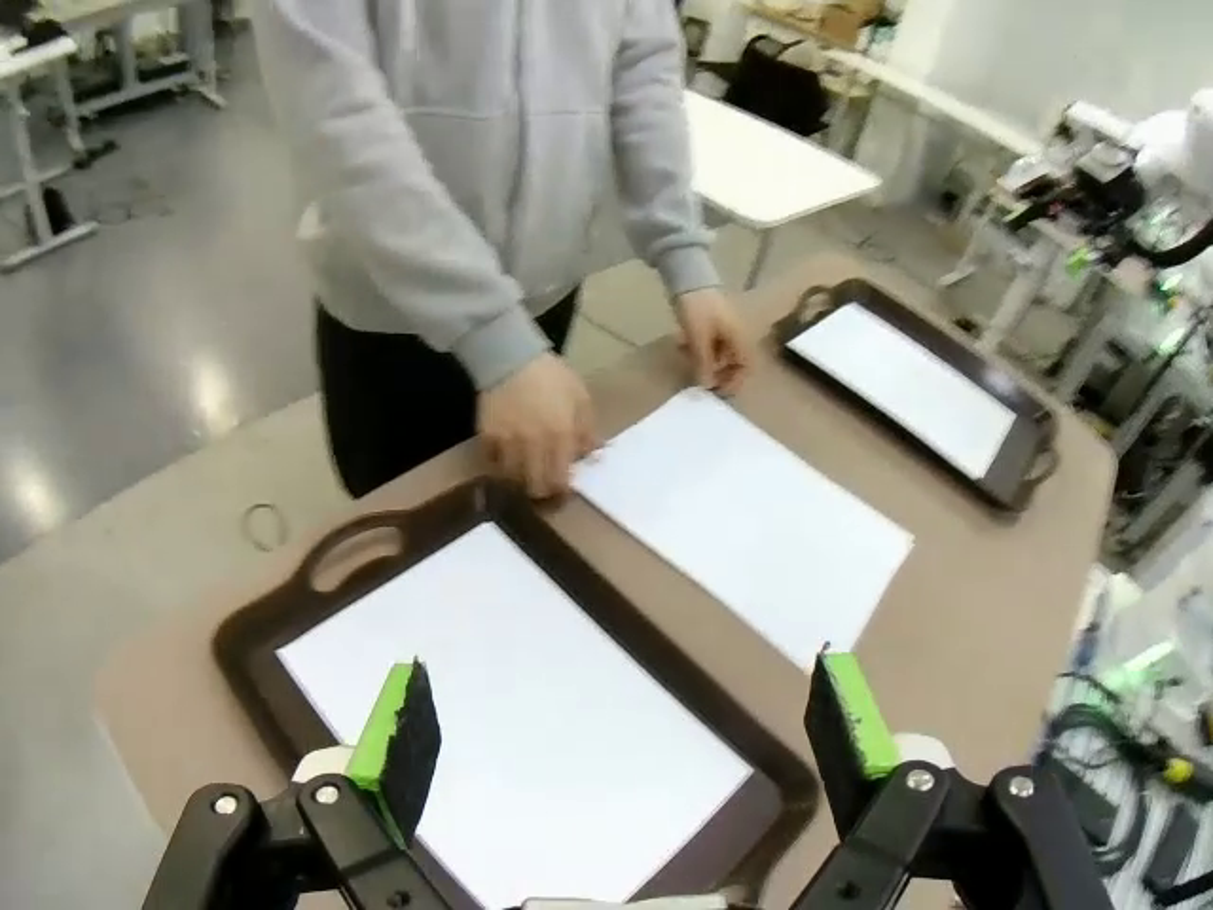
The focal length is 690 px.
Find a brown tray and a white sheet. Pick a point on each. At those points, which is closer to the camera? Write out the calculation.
Brown tray: at (755, 825), depth ~ 44.3 cm
White sheet: at (781, 545), depth ~ 63.3 cm
Comparison: 44.3 < 63.3
Answer: brown tray
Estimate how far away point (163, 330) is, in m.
1.874
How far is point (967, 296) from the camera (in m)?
3.127
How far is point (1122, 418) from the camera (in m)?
2.105
